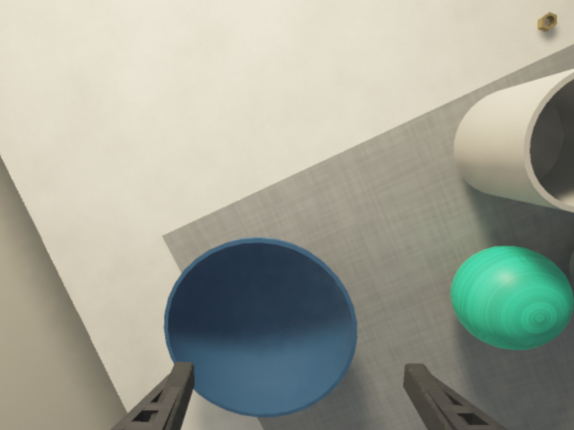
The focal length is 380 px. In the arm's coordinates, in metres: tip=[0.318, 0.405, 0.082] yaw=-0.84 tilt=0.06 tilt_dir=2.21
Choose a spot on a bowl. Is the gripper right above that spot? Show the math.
Bowl: pixel (261, 326)
Where the gripper would land: (294, 253)
Gap right in the image: about -0.027 m
Gap up in the image: about -0.071 m
Image right, in the arm's axes = (cos(yaw), sin(yaw)) = (cos(-0.84), sin(-0.84)) = (0.667, -0.745)
Image up, in the arm's axes = (-sin(yaw), cos(yaw)) = (0.745, 0.667)
Move = gap right * image right + gap up * image up = -0.027 * (0.667, -0.745) + (-0.071) * (0.745, 0.667) = (-0.071, -0.027) m
Goal = tip + move = (0.318, 0.405) + (-0.071, -0.027) = (0.247, 0.378) m
Length of the move = sqrt((-0.071)^2 + (-0.027)^2) = 0.076 m
Lined up (within 0.02 m)? 0.076 >= 0.02, so no
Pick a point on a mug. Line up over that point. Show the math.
Mug: pixel (507, 141)
Where the gripper would land: (294, 253)
Gap right in the image: about 0.117 m
Gap up in the image: about 0.078 m
Image right, in the arm's axes = (cos(yaw), sin(yaw)) = (cos(-0.84), sin(-0.84)) = (0.667, -0.745)
Image up, in the arm's axes = (-sin(yaw), cos(yaw)) = (0.745, 0.667)
Move = gap right * image right + gap up * image up = 0.117 * (0.667, -0.745) + 0.078 * (0.745, 0.667) = (0.136, -0.035) m
Goal = tip + move = (0.318, 0.405) + (0.136, -0.035) = (0.454, 0.370) m
Length of the move = sqrt(0.136^2 + (-0.035)^2) = 0.140 m
Lined up before the move (within 0.02 m)? 0.140 >= 0.02, so no
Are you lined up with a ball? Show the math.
Ball: pixel (512, 298)
Where the gripper would land: (294, 253)
Gap right in the image: about 0.133 m
Gap up in the image: about -0.016 m
Image right, in the arm's axes = (cos(yaw), sin(yaw)) = (cos(-0.84), sin(-0.84)) = (0.667, -0.745)
Image up, in the arm's axes = (-sin(yaw), cos(yaw)) = (0.745, 0.667)
Move = gap right * image right + gap up * image up = 0.133 * (0.667, -0.745) + (-0.016) * (0.745, 0.667) = (0.077, -0.110) m
Goal = tip + move = (0.318, 0.405) + (0.077, -0.110) = (0.395, 0.295) m
Length of the move = sqrt(0.077^2 + (-0.110)^2) = 0.134 m
Lined up (within 0.02 m)? 0.134 >= 0.02, so no
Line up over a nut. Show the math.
Nut: pixel (551, 22)
Where the gripper would land: (294, 253)
Gap right in the image: about 0.172 m
Gap up in the image: about 0.157 m
Image right, in the arm's axes = (cos(yaw), sin(yaw)) = (cos(-0.84), sin(-0.84)) = (0.667, -0.745)
Image up, in the arm's axes = (-sin(yaw), cos(yaw)) = (0.745, 0.667)
Move = gap right * image right + gap up * image up = 0.172 * (0.667, -0.745) + 0.157 * (0.745, 0.667) = (0.232, -0.023) m
Goal = tip + move = (0.318, 0.405) + (0.232, -0.023) = (0.550, 0.382) m
Length of the move = sqrt(0.232^2 + (-0.023)^2) = 0.233 m
Lined up before the move (within 0.02 m)? 0.233 >= 0.02, so no
